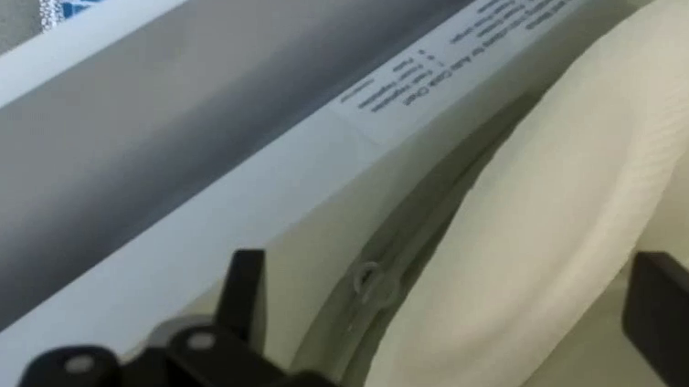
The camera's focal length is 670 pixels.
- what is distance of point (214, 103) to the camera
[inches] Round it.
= 8
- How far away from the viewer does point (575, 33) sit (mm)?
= 233
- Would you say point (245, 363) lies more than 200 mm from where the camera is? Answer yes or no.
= no
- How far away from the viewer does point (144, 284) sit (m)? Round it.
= 0.18
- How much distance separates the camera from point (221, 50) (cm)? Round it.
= 19
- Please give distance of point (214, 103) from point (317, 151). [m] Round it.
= 0.03
